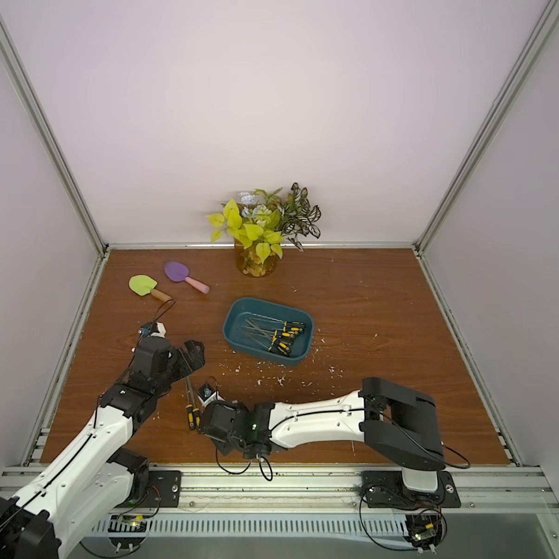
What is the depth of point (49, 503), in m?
0.429
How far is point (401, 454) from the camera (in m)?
0.451
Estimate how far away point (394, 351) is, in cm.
97.8
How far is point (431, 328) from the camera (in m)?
1.019
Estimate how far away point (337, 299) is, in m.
1.090
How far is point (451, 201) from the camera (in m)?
1.081
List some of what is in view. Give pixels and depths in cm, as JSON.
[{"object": "file tool", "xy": [286, 323], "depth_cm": 100.9}, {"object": "teal plastic storage box", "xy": [268, 330], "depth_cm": 99.5}, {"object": "purple toy shovel", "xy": [179, 273], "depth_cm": 116.8}, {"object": "amber vase with plants", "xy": [261, 221], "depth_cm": 103.8}, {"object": "green toy shovel", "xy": [144, 286], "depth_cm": 112.6}]
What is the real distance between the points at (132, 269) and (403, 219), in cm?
95.6
